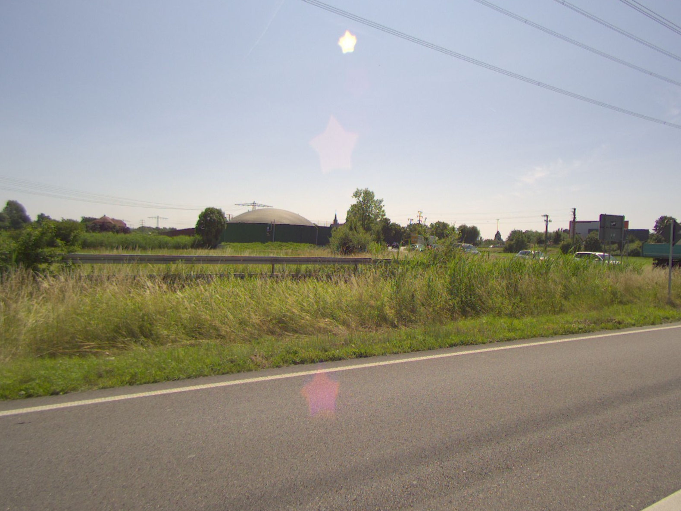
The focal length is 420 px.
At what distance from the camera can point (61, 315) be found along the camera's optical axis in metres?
6.84

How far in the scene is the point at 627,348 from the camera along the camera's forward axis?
7.25m

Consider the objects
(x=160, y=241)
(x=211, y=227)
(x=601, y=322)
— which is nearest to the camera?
(x=601, y=322)

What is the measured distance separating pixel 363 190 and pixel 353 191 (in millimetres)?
1997

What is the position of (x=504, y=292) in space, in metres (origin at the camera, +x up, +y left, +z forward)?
(-1.02, -4.70, 12.08)

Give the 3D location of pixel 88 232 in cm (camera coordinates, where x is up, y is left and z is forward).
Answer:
(377, 4242, 7186)

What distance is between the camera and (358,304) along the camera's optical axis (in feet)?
30.7

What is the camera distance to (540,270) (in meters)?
13.2

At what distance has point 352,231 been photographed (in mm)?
53532

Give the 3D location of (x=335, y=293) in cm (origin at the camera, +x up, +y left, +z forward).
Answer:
(-81, 10, 931)

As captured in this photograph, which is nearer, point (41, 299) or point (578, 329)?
point (41, 299)

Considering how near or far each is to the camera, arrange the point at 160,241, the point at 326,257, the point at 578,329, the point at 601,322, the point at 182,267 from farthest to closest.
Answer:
1. the point at 160,241
2. the point at 326,257
3. the point at 182,267
4. the point at 601,322
5. the point at 578,329

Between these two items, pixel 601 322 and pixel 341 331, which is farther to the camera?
pixel 601 322

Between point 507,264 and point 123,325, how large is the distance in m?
10.8

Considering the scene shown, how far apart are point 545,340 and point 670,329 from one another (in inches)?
151

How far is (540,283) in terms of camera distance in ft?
43.4

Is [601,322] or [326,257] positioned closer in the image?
[601,322]

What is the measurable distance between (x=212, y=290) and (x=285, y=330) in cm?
237

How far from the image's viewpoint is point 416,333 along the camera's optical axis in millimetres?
7530

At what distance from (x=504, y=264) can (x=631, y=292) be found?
20.3 feet

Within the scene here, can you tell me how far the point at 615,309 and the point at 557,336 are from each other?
4083 mm

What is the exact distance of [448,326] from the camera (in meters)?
8.10

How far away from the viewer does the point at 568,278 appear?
14.1 m
